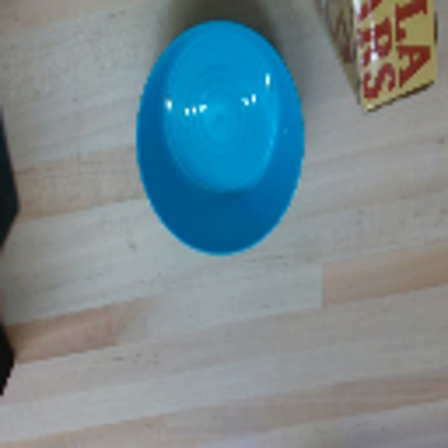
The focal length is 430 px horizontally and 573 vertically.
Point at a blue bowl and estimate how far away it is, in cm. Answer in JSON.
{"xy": [222, 131], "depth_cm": 34.0}
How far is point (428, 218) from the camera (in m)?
0.358
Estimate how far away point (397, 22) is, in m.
0.205
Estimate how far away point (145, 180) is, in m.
0.319
